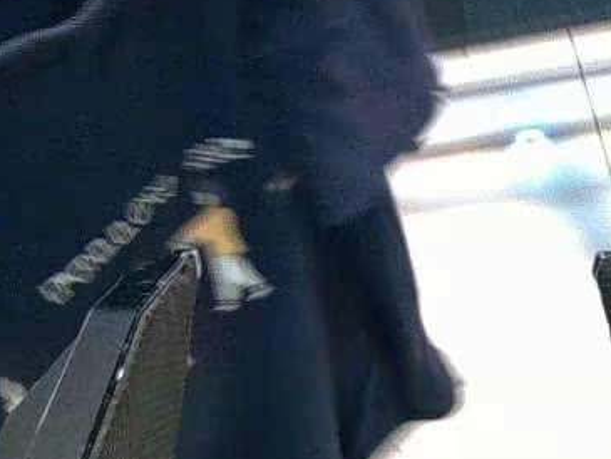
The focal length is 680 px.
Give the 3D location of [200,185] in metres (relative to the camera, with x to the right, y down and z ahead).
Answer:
(-0.050, -0.022, 0.327)

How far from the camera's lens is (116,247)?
31.2cm

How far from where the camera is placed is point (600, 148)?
3.170 feet

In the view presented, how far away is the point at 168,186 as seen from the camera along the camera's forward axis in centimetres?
31.5

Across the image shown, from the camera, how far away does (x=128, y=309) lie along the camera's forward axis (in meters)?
0.092

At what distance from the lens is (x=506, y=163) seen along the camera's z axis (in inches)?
39.54

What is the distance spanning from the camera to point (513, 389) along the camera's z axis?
821 millimetres

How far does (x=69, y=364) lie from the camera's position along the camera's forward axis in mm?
84

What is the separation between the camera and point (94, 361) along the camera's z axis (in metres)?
0.084

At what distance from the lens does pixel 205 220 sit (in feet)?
1.122
